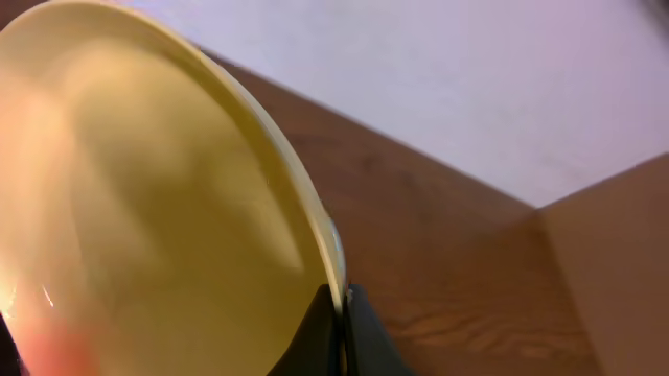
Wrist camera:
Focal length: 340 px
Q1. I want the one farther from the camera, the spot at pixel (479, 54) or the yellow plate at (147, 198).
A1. From the camera's viewpoint, the farther of the spot at pixel (479, 54) and the yellow plate at (147, 198) is the spot at pixel (479, 54).

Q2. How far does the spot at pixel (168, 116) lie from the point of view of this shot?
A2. The estimated depth of the spot at pixel (168, 116) from the camera is 121 millimetres.

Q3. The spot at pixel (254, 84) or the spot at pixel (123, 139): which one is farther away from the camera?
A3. Out of the spot at pixel (254, 84) and the spot at pixel (123, 139), the one further from the camera is the spot at pixel (254, 84).

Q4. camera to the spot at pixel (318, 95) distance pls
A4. The spot at pixel (318, 95) lies at roughly 520 millimetres from the camera.

